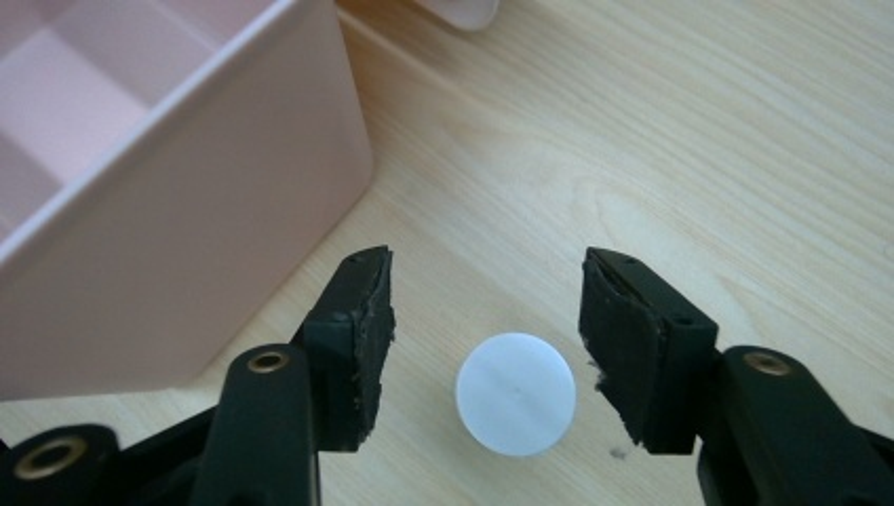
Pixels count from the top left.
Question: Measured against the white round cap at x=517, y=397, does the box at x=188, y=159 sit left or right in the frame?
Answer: left

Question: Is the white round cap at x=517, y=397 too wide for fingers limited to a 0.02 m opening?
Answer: Yes

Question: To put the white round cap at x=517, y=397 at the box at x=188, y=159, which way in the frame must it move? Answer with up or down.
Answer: up

